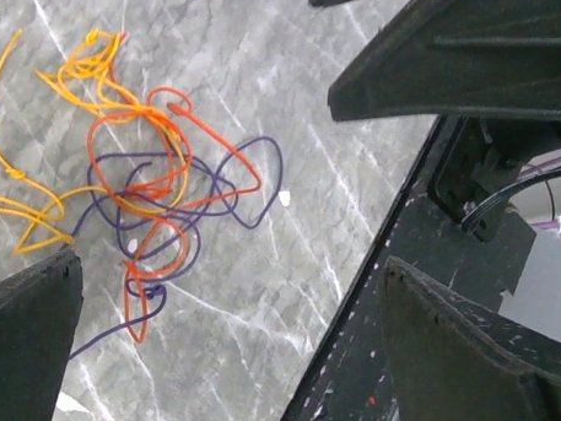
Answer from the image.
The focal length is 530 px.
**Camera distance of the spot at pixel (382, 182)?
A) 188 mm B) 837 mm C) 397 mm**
C

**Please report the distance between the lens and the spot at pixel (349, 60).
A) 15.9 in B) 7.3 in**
A

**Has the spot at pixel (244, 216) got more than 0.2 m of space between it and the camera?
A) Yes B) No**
A

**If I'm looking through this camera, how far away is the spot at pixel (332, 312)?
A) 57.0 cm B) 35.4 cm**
B

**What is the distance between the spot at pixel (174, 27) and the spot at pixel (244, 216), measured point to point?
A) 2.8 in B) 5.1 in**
B

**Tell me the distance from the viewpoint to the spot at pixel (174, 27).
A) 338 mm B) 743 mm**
A

